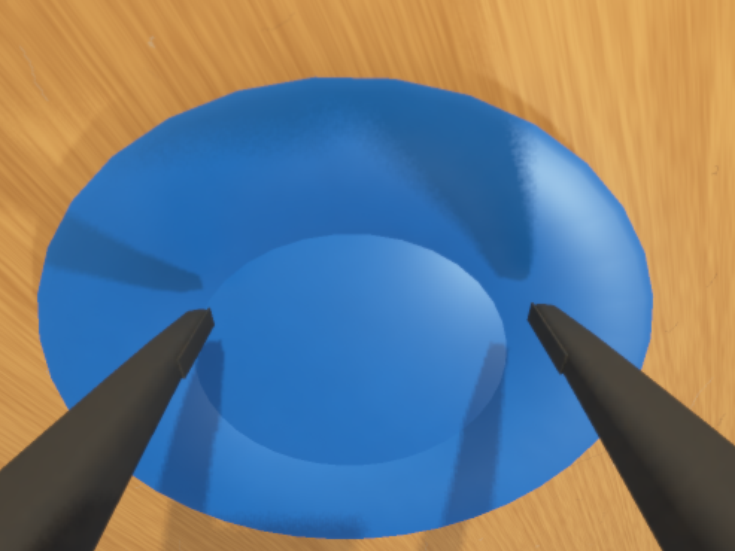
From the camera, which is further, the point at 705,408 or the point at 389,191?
the point at 705,408

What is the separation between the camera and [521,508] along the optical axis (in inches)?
9.01

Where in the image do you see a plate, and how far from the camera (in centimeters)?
[346,301], 14.3 centimeters

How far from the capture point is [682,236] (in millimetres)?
138

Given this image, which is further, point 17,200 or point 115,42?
point 17,200

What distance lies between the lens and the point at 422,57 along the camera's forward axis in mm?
106

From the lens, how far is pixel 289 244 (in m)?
0.13

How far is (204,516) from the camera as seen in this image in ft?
0.73

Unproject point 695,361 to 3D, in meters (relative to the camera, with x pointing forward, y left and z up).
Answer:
(0.171, -0.143, -0.037)

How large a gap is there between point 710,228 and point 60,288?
8.67 inches

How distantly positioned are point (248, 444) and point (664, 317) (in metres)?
0.19

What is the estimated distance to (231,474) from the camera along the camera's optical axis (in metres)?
0.18

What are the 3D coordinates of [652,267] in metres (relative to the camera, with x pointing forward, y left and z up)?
(0.145, -0.105, 0.003)

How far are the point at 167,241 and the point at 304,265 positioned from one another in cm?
4.4

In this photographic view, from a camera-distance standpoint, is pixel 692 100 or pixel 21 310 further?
pixel 21 310

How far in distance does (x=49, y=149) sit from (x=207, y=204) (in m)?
0.05

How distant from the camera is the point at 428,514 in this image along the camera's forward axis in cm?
20.2

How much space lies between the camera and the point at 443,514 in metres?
0.20
